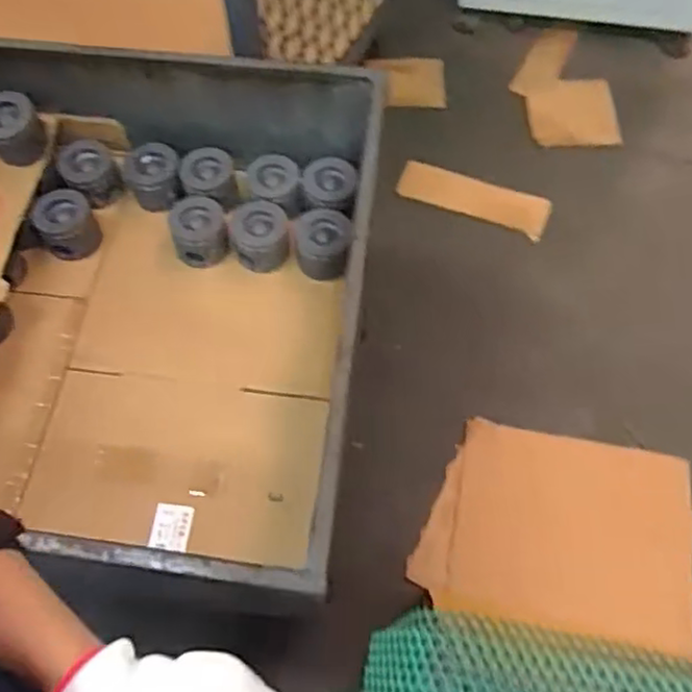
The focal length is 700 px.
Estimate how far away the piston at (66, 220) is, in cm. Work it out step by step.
Endpoints: (49, 192), (81, 259)
True span: about 12.2 cm
Span in the image = sqrt((81 - 49)^2 + (259 - 192)^2) = 74 px
Depth = focal length * true span / span in the image = 700 * 12.2 / 74 = 115.4 cm
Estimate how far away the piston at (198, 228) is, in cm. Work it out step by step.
Endpoints: (198, 196), (198, 267)
True span: about 11.7 cm
Span in the image = 267 - 196 = 71 px
Depth = focal length * true span / span in the image = 700 * 11.7 / 71 = 115.4 cm
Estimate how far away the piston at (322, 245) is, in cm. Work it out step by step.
Endpoints: (322, 208), (322, 281)
True span: about 11.6 cm
Span in the image = 281 - 208 = 73 px
Depth = focal length * true span / span in the image = 700 * 11.6 / 73 = 111.2 cm
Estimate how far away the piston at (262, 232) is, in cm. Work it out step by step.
Endpoints: (259, 200), (259, 272)
True span: about 11.7 cm
Span in the image = 272 - 200 = 72 px
Depth = focal length * true span / span in the image = 700 * 11.7 / 72 = 113.7 cm
